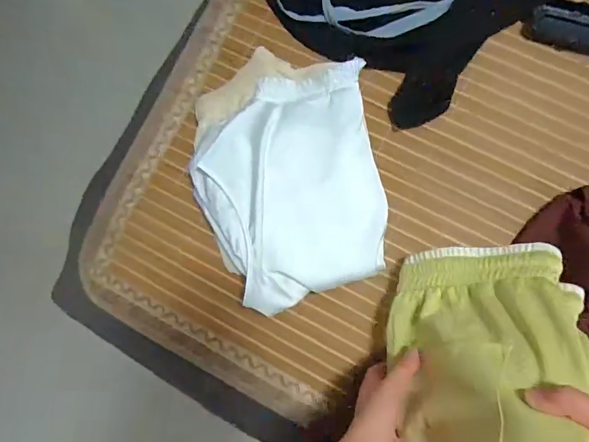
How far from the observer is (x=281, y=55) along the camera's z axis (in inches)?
24.42

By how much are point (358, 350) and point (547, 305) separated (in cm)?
26.1

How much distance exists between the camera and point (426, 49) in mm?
576

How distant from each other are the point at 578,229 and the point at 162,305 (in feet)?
1.81

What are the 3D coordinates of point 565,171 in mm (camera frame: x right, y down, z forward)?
(355, -65, 562)

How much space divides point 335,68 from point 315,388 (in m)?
0.42

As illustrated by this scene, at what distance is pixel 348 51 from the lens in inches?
23.64

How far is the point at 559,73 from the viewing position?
1.878 ft

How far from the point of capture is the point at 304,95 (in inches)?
22.19

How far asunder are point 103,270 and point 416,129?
1.575ft

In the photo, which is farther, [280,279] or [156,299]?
[156,299]

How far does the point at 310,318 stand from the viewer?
1.953 ft

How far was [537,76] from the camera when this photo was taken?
1.883 feet

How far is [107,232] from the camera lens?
2.095 feet

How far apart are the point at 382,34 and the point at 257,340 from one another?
45.0 cm

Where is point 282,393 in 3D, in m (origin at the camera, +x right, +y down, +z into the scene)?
(-0.016, 0.236, 0.600)

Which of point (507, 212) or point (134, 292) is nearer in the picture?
point (507, 212)

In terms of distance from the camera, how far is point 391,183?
1.914ft

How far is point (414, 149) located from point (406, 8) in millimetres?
190

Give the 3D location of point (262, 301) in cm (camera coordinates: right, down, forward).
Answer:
(-4.0, 10.2, 55.8)

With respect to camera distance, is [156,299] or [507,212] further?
[156,299]
